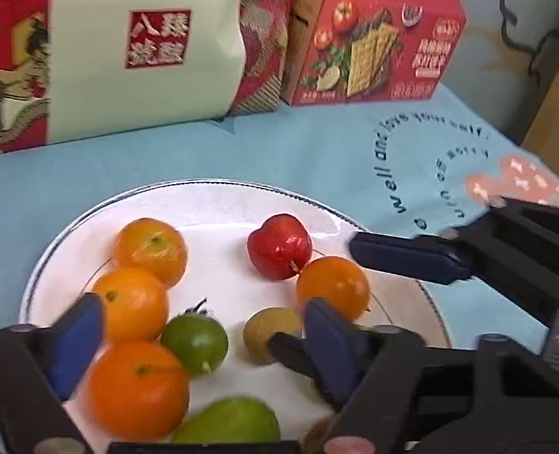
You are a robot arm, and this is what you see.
Taking depth into account, the surface at <460, 119> and the surface at <549, 262> are 40.5 cm apart.
The surface at <549, 262> appears at a camera distance of 17.2 cm.
Of the surface at <460, 119> and the surface at <393, 24>, the more distant from the viewpoint is the surface at <460, 119>.
The direct distance between the surface at <302, 224> and the surface at <181, 20> works out to 14.6 cm.
Relative to the camera, the surface at <181, 20> sits at a depth of 28.2 cm.
The surface at <302, 224> sits 29.0 cm from the camera.
The camera is separated from the surface at <399, 377> by 8.3 cm.
